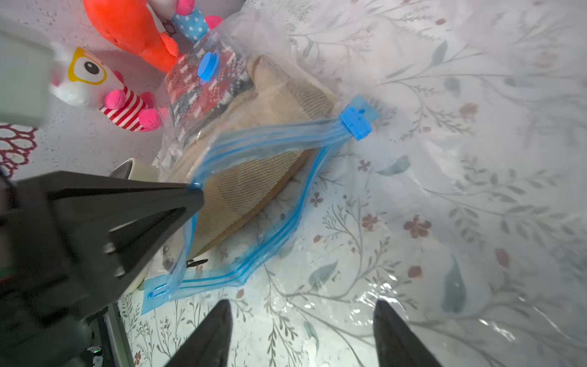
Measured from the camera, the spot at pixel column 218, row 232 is 245 millimetres away.
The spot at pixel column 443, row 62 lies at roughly 208 millimetres from the camera.
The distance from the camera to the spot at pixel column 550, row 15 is 170 millimetres.
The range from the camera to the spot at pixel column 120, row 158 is 568 millimetres.
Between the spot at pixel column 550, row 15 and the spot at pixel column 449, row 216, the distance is 168 millimetres.
